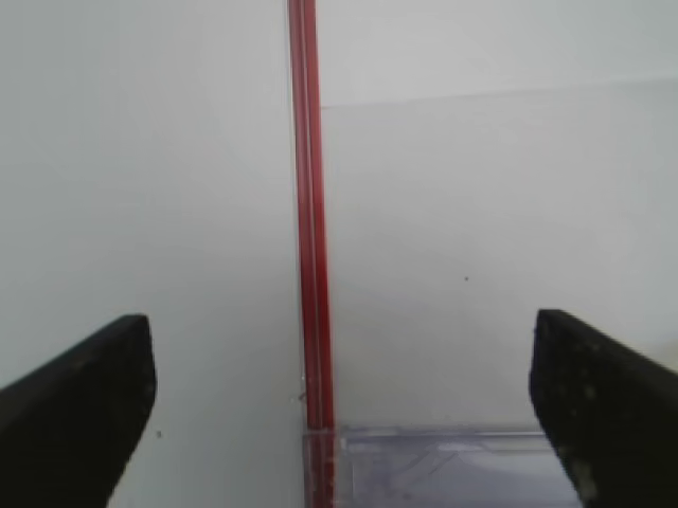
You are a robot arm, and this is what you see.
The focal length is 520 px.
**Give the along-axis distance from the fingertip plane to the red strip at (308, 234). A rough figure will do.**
About 9 cm.

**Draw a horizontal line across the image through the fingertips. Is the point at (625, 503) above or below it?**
Below.

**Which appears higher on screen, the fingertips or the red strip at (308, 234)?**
The red strip at (308, 234).

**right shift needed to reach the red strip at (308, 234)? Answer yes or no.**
no

